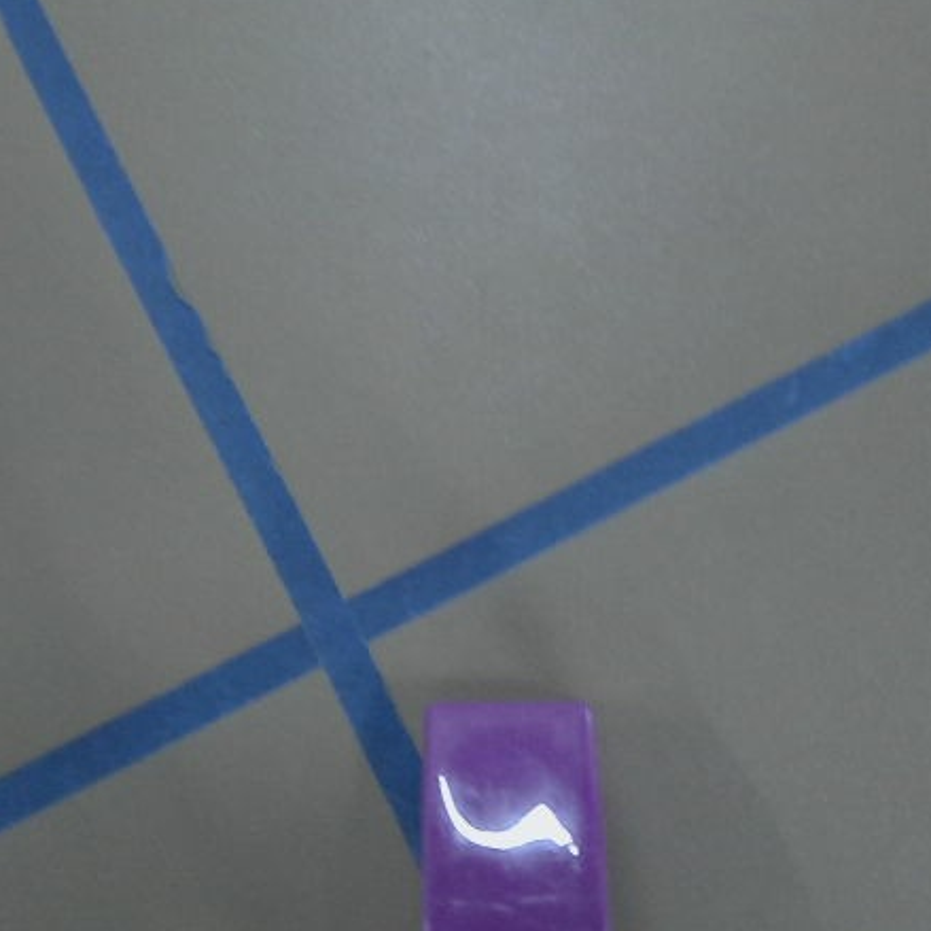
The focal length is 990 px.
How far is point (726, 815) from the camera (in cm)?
19.6
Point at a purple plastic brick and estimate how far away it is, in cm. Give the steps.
Position in the image: (516, 857)
Edges: (425, 855), (603, 853)
Span in the image = √((603 - 425)² + (855 - 853)²) = 178 px
True span ≈ 3.0 cm
Depth = focal length · true span / span in the image = 990 · 3.0 / 178 = 16.7 cm
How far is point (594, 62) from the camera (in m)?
0.226
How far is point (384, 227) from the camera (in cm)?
22.0
